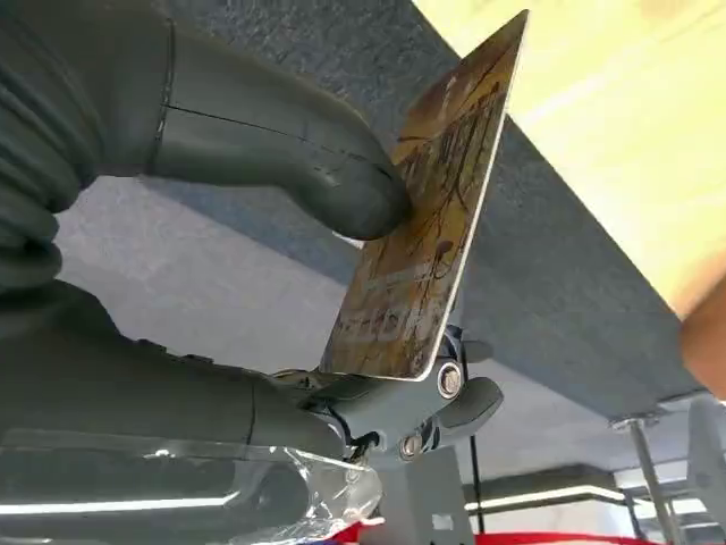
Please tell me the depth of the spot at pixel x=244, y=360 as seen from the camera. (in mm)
2350 millimetres.

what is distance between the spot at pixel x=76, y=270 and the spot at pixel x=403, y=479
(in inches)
52.2 inches.

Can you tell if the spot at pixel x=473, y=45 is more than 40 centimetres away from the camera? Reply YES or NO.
NO.

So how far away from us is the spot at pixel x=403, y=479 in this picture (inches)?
39.3 inches.

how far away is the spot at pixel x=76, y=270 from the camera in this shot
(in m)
1.702 metres.

